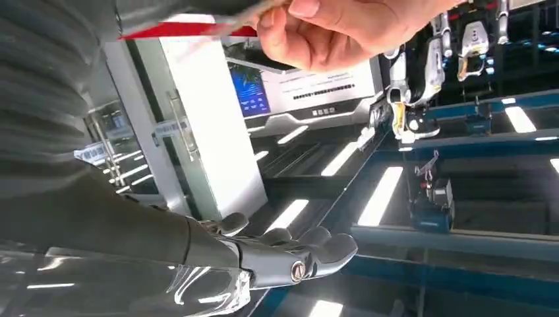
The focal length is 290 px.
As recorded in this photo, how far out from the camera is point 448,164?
3.444 m

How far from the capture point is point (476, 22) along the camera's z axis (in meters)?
3.027

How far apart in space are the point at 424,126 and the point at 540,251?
42.91 inches

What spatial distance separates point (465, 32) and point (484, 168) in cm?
151.0

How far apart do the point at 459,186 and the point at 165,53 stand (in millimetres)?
3348

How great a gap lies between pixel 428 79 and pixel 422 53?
16.3cm

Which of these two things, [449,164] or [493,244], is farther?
[449,164]

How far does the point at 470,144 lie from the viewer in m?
3.286

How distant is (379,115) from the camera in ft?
14.559

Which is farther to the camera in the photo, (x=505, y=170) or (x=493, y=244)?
(x=505, y=170)

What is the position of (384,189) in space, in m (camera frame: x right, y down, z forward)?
(1.107, 0.307, 3.013)

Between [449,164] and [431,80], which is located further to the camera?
[449,164]

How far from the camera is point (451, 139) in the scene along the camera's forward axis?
3361 mm

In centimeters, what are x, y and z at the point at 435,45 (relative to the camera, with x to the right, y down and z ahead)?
(95.3, -70.8, 173.5)

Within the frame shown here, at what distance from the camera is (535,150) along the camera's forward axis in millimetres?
3037

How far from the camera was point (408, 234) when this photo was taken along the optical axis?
2.188 meters

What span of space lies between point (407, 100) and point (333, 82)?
4180 millimetres

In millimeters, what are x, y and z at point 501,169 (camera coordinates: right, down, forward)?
(2405, 93, 3068)

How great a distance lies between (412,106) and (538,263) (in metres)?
1.309

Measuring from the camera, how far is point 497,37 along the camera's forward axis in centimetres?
313.0

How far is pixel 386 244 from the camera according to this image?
234.6cm
